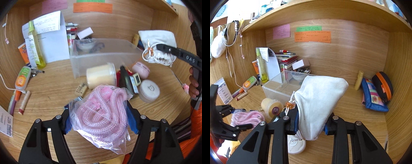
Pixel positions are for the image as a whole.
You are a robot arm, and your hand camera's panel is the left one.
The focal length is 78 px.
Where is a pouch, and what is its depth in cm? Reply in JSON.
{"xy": [157, 41], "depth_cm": 13.7}
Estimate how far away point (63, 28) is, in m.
0.21
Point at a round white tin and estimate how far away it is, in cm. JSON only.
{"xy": [149, 91], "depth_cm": 17.8}
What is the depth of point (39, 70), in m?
0.24
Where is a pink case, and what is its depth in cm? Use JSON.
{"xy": [141, 70], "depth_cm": 20.9}
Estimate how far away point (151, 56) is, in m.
0.15
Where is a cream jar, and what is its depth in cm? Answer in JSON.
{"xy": [101, 75], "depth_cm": 17.1}
